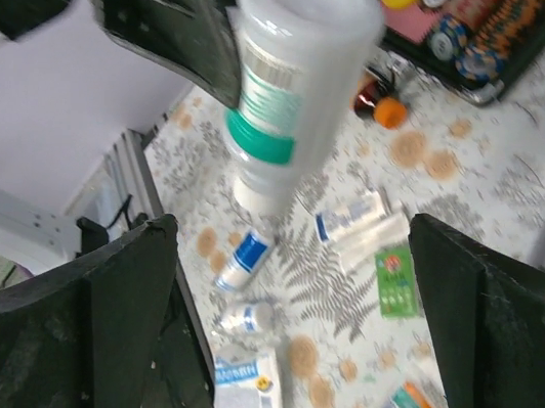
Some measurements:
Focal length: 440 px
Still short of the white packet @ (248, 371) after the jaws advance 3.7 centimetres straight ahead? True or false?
true
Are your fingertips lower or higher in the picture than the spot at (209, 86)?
lower
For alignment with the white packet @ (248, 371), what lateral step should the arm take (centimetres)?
left by 4.8
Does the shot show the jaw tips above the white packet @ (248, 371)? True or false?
true
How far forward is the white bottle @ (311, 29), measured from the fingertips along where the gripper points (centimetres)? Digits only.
2.6
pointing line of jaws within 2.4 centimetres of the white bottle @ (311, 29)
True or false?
false
